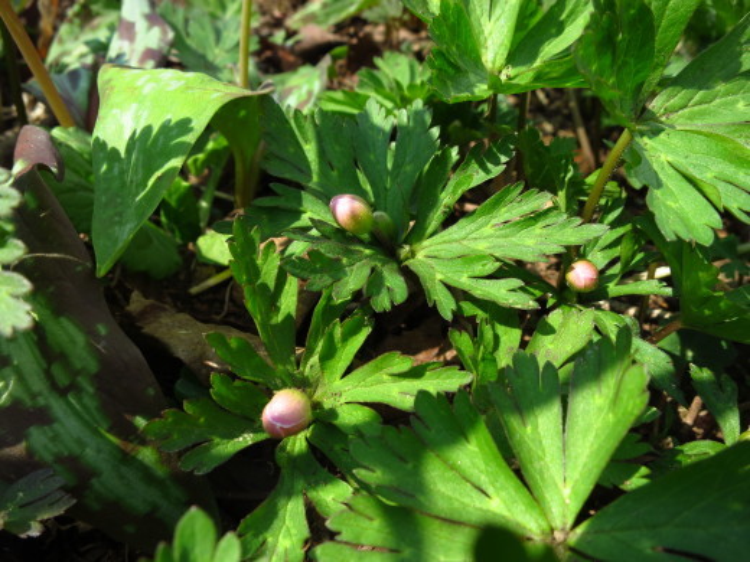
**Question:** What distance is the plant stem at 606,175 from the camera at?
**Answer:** 25.2 cm

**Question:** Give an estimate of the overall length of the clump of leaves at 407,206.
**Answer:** 7.5 cm

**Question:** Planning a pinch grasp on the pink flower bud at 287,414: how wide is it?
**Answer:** 1.1 cm

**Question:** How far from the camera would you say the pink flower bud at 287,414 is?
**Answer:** 22.7 cm

